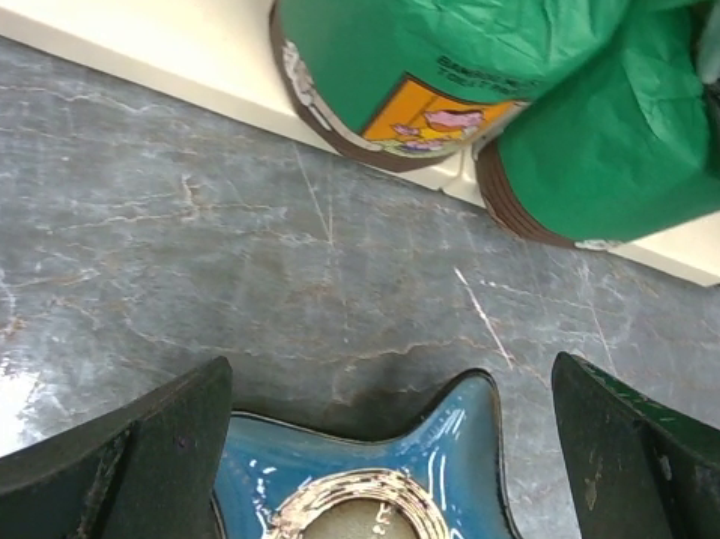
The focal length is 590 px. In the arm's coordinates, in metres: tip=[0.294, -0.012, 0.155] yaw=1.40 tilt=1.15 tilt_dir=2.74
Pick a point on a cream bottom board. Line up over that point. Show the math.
Cream bottom board: at (154, 9)
Where the gripper would land: (256, 395)
Gap right in the image ≈ -0.060 m
Gap up in the image ≈ 0.165 m
Image right, in the arm's axes = (cos(yaw), sin(yaw)) = (cos(1.40), sin(1.40)) = (0.170, 0.985)
Image up, in the arm's axes = (-sin(yaw), cos(yaw)) = (-0.985, 0.170)
Move = gap right × image right + gap up × image up = -0.060 × (0.170, 0.985) + 0.165 × (-0.985, 0.170) = (-0.173, -0.031) m
Target = tip + move = (0.294, -0.012) + (-0.173, -0.031) = (0.121, -0.043) m
Length of the move = √((-0.173)² + (-0.031)²) = 0.176 m
Lined up before the move (within 0.02 m)? 0.176 ≥ 0.02, so no
